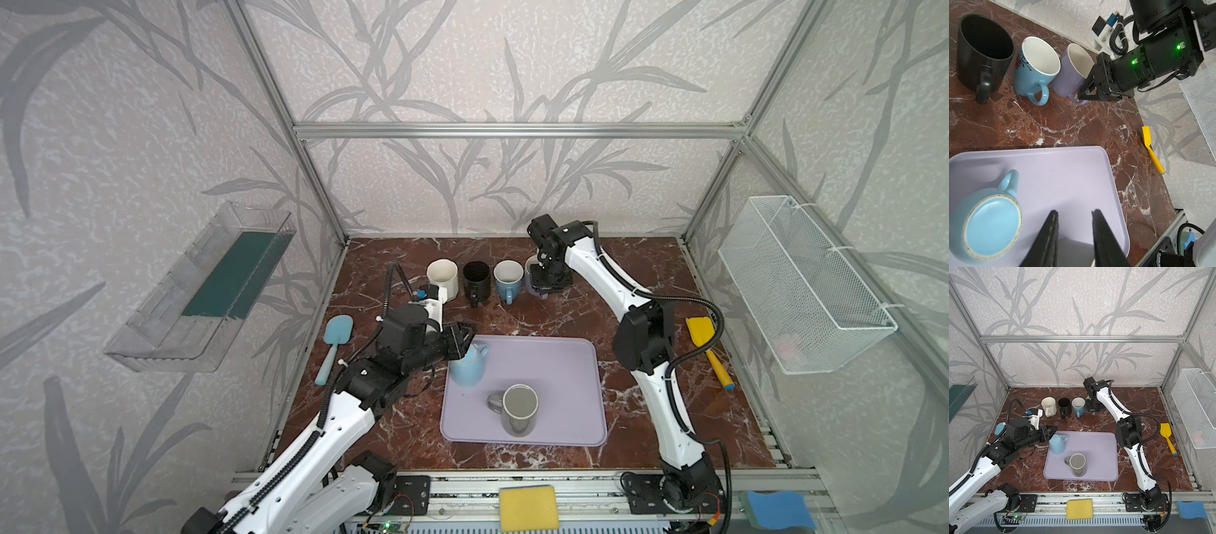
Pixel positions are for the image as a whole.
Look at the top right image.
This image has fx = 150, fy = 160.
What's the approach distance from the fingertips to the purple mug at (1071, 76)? Close to 10.8in.
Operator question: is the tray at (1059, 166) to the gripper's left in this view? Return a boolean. True
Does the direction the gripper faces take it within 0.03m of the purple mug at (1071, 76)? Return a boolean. False
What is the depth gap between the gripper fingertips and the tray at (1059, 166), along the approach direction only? The tray at (1059, 166) is 8.7in ahead.
